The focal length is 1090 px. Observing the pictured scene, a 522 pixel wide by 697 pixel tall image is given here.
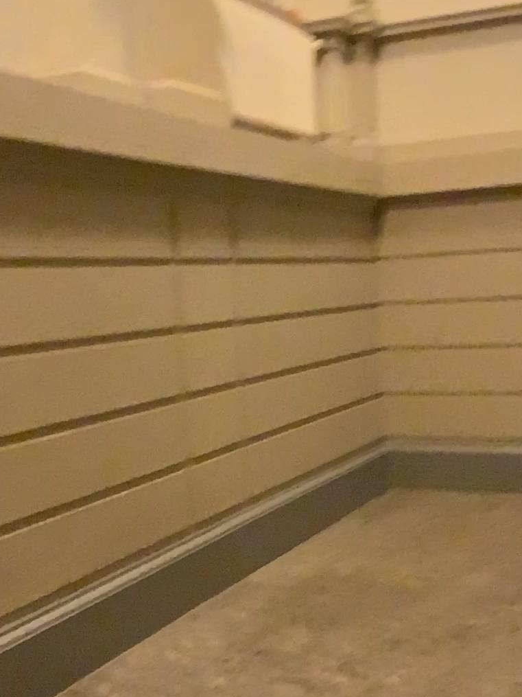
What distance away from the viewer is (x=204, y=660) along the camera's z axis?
4.14 m

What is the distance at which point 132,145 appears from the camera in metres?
4.42

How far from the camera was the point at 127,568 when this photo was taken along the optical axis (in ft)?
14.7

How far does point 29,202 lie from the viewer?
3.94 m

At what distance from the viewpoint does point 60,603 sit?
13.3ft

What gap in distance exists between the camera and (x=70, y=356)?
164 inches
